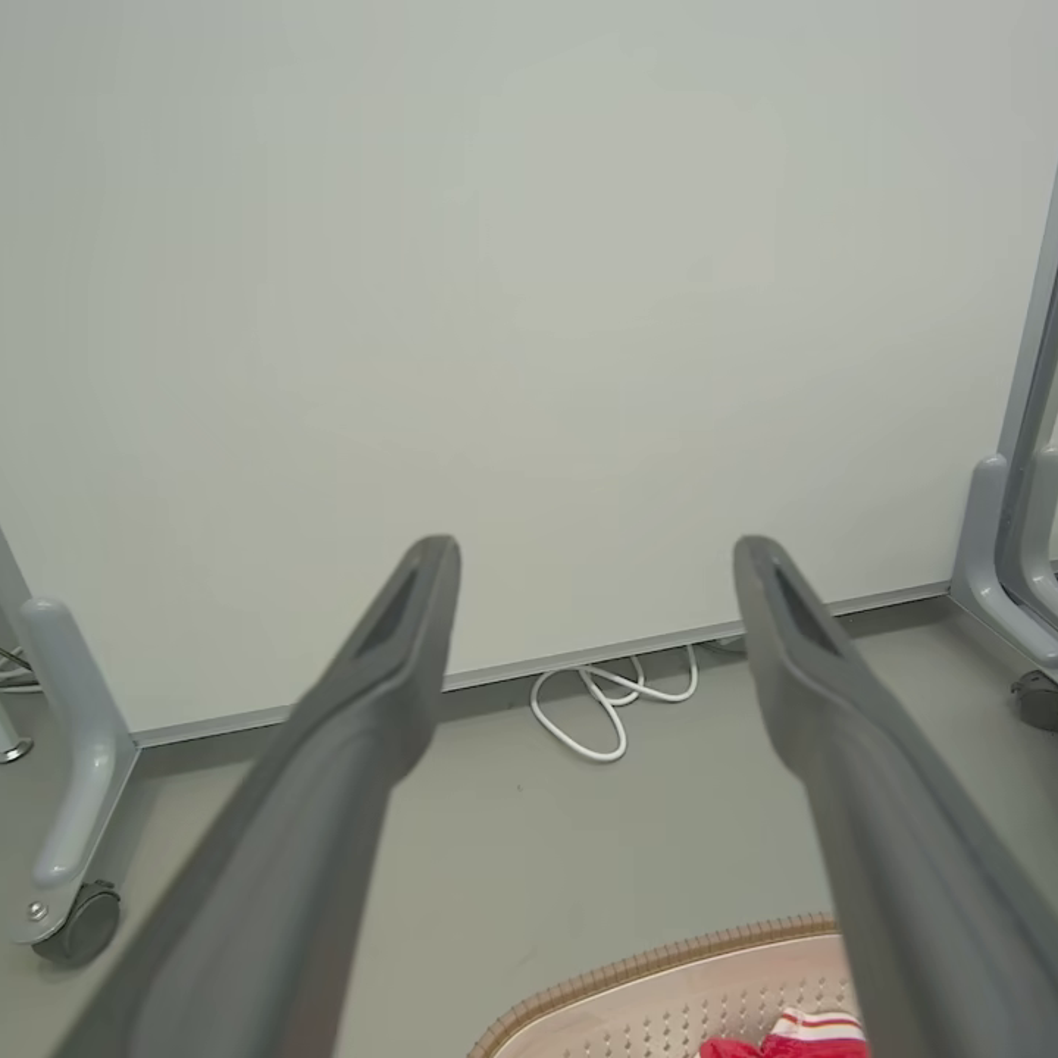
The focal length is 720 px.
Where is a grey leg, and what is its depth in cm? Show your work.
Location: (60, 656)
Edge pixels: (73, 911), (79, 630)
Apparent size = sqrt((79 - 73)^2 + (911 - 630)^2) = 281 px
Actual size: about 23.6 cm
Distance = focal length * actual size / apparent size = 720 * 23.6 / 281 = 60.5 cm
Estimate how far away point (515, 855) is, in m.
0.655
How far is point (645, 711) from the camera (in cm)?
80.9
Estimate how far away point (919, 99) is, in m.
0.605
